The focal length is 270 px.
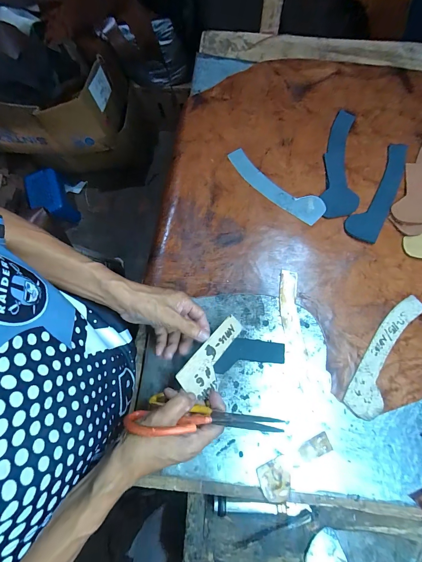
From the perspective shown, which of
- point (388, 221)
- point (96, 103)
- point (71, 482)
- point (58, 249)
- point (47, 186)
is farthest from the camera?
point (47, 186)

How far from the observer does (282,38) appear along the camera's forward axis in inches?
22.74

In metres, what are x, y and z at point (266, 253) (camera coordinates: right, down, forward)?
(0.096, -0.047, 0.475)

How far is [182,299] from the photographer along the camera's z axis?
1.272 ft

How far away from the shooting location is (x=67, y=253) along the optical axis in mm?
350

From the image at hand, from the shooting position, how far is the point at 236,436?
15.98 inches

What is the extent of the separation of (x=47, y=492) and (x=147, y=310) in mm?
194

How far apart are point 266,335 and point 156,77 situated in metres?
1.389

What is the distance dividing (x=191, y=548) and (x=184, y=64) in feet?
5.200

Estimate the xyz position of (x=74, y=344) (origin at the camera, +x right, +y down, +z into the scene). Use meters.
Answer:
(-0.146, 0.068, 0.294)

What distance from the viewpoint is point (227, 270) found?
1.531ft

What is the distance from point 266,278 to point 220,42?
524 mm

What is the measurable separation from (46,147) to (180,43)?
75.3 centimetres

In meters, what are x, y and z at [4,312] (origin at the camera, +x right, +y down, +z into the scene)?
(-0.160, 0.024, 0.213)

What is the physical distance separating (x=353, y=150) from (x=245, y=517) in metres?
0.639

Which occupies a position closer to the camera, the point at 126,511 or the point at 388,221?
the point at 388,221

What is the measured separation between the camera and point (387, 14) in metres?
1.007

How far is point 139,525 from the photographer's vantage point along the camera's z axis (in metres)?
1.098

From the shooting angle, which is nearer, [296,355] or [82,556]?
[296,355]

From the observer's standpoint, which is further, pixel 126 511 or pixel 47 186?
pixel 47 186

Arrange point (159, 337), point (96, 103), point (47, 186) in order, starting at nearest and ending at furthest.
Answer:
point (159, 337), point (96, 103), point (47, 186)

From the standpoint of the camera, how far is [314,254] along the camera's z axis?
47.3 cm

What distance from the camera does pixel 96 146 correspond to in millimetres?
1270
